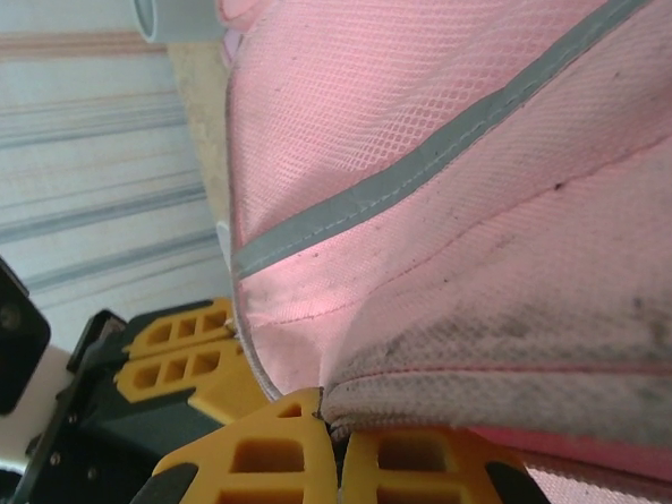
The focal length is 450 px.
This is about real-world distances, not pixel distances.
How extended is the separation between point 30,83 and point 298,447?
2.228 ft

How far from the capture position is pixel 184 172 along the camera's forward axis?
681mm

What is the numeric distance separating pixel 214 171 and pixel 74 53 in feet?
0.821

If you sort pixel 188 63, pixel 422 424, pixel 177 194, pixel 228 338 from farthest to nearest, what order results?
pixel 177 194 → pixel 188 63 → pixel 228 338 → pixel 422 424

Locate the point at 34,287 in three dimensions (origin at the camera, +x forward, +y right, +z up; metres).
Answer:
(0.586, -0.397, -0.046)

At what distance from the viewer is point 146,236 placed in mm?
658

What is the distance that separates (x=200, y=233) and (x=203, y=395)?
1.886 feet

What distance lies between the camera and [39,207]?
0.584m

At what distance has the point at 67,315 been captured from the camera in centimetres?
60.9

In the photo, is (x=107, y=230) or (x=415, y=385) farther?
(x=107, y=230)

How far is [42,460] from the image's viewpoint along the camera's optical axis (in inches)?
6.03

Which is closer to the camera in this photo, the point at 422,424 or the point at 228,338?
the point at 422,424

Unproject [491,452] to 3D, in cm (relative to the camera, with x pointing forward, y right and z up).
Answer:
(6.5, 2.3, -3.0)

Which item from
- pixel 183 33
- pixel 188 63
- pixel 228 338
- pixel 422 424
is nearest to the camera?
pixel 422 424

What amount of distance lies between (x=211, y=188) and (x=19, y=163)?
240 mm

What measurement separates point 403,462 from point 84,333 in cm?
19.5

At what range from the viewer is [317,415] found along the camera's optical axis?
0.259 ft

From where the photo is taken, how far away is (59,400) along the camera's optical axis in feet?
0.579

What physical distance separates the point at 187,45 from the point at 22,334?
0.468 metres

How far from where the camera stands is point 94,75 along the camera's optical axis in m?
0.609

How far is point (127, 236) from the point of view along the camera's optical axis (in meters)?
0.643

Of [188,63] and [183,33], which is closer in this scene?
[183,33]

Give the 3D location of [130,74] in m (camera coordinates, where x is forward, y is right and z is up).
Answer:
(0.633, -0.293, 0.254)
